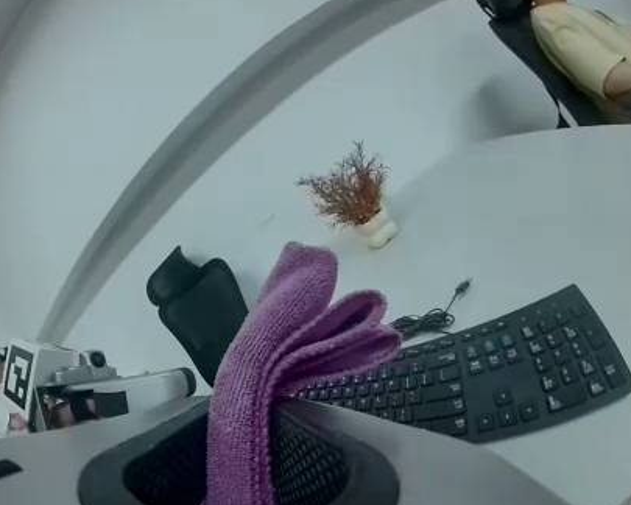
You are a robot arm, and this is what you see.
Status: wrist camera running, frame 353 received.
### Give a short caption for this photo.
Purple cloth above a white desk

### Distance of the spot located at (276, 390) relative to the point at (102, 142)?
approx. 119.9 centimeters

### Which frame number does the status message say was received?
Frame 353

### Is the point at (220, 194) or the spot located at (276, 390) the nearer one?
the spot located at (276, 390)

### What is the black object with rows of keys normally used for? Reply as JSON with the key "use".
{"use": "typing on a computer"}

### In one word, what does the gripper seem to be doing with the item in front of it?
Holding

